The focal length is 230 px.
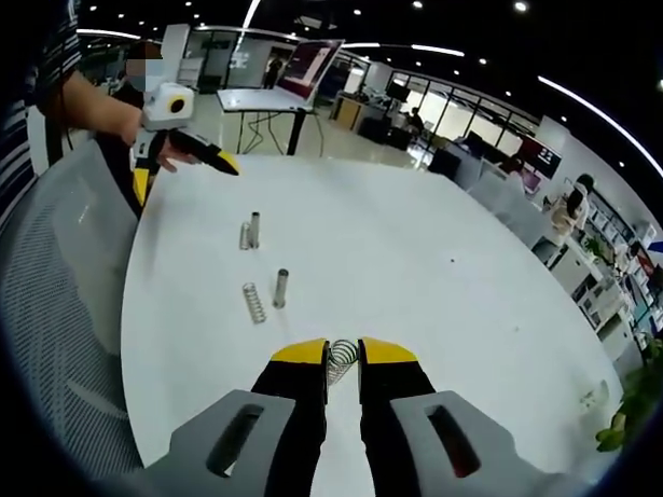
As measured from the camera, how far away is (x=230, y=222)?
361 mm

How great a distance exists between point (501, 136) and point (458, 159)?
5.019 feet

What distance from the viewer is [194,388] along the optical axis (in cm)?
16.3

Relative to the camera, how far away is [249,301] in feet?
0.86

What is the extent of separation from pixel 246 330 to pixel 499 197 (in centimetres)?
118.6

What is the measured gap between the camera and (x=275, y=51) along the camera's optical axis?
371.6cm

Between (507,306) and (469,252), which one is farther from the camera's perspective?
(469,252)

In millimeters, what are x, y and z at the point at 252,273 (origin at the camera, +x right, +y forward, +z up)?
(-107, 298, -34)

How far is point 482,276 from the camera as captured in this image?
450mm

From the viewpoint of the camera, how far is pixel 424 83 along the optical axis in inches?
176.65

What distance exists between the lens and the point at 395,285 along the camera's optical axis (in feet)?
1.16

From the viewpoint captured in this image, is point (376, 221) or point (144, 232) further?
point (376, 221)

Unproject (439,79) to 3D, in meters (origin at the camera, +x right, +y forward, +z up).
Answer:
(2.741, 4.159, 4.314)

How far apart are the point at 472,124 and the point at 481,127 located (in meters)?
0.24

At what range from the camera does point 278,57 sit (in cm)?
381.4

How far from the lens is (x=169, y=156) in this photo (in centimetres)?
28.3

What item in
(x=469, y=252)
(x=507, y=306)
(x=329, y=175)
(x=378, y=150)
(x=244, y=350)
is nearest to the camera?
(x=244, y=350)

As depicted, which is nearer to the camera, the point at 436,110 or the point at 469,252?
the point at 469,252

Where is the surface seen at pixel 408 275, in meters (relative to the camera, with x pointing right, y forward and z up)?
(0.133, 0.381, -0.047)

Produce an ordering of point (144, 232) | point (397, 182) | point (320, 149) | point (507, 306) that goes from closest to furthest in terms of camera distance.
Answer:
point (144, 232)
point (507, 306)
point (397, 182)
point (320, 149)

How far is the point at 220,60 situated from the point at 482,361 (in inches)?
235.58

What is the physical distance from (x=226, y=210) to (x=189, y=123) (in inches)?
6.82

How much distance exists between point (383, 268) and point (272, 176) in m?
0.35
